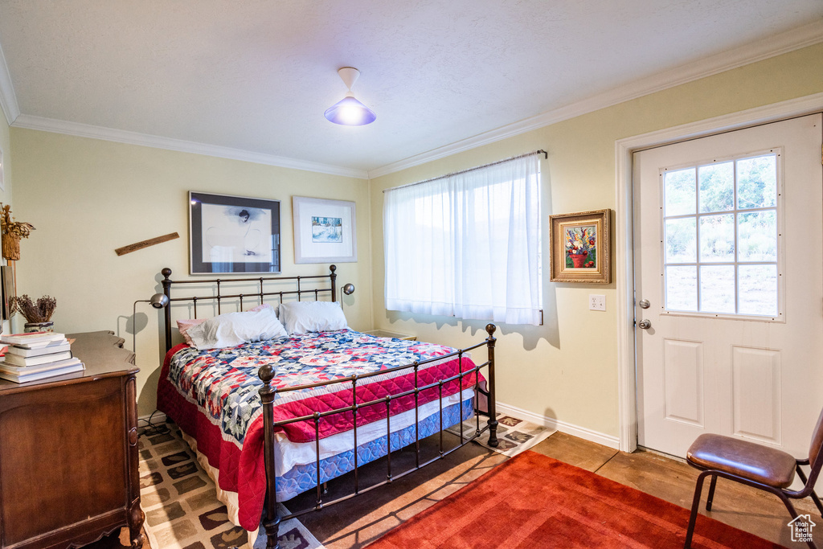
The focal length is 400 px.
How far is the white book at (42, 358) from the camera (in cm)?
172.3
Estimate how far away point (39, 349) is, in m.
1.756
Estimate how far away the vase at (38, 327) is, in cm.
258.0
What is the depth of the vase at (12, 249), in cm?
252.5
